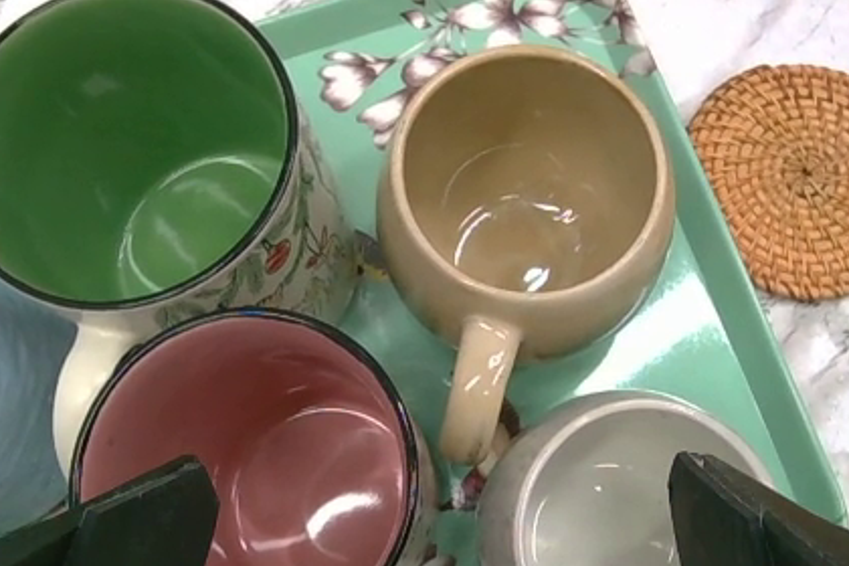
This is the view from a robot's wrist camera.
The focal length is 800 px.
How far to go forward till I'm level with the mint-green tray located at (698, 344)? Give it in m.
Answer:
0.132 m.
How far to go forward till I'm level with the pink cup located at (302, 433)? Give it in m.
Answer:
0.096 m.
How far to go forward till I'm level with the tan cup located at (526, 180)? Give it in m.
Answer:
0.175 m.
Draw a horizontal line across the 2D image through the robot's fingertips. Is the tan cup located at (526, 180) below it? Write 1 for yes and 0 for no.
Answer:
0.
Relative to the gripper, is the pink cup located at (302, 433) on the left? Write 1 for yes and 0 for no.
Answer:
1
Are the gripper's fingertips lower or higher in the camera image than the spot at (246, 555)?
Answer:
Higher.
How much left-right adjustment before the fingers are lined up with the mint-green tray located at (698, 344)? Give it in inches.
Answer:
3.8 in right.
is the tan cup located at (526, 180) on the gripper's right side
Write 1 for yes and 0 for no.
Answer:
1
